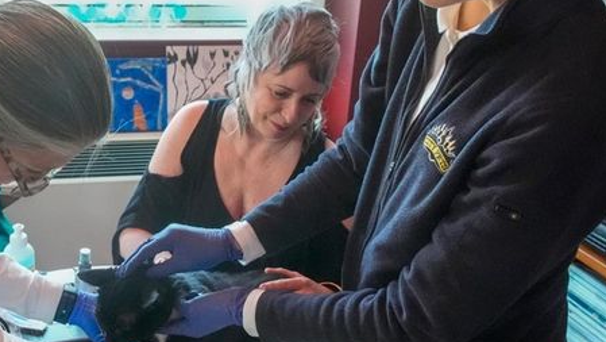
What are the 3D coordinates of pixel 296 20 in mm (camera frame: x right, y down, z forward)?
(-14, -302, 1497)

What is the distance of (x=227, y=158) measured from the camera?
158 cm

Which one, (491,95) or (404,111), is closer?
(491,95)

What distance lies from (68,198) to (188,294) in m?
1.27

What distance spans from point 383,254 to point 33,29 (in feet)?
1.72

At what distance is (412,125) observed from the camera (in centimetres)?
101

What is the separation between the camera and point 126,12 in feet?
7.40

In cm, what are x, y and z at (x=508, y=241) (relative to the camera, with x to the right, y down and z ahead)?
(22, 8, 85)

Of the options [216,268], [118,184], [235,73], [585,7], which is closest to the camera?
[585,7]

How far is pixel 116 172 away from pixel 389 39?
138 cm

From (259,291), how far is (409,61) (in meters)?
0.39

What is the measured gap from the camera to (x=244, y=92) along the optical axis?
156 cm

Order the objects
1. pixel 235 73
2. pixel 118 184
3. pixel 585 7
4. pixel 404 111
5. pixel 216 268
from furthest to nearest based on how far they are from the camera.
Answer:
pixel 118 184, pixel 235 73, pixel 216 268, pixel 404 111, pixel 585 7

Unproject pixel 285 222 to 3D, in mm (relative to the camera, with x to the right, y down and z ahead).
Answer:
(-31, 86, 1274)

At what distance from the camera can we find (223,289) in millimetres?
1128

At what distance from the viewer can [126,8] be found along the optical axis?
2.25m

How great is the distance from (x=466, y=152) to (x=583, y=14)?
0.66 ft

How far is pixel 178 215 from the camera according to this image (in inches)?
60.9

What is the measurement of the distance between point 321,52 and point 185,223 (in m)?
0.45

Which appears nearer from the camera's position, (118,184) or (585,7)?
(585,7)

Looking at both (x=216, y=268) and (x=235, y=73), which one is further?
(x=235, y=73)

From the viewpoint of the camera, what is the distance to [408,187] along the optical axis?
984 millimetres

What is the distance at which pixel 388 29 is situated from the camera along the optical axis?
117cm
